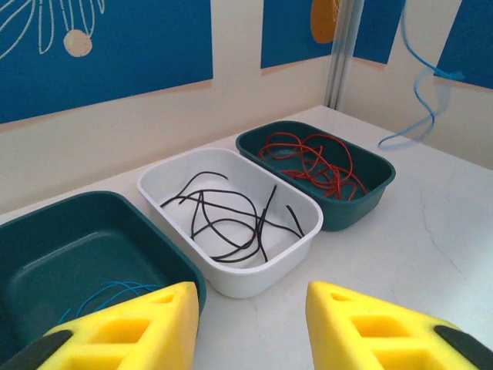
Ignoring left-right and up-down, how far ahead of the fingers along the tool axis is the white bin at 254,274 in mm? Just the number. 160
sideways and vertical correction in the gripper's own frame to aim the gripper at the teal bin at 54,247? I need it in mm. left 248 / down 164
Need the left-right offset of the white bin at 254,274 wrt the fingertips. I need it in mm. right 5
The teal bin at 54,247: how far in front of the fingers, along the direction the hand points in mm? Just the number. 238
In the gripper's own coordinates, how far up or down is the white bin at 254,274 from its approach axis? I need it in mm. down 135
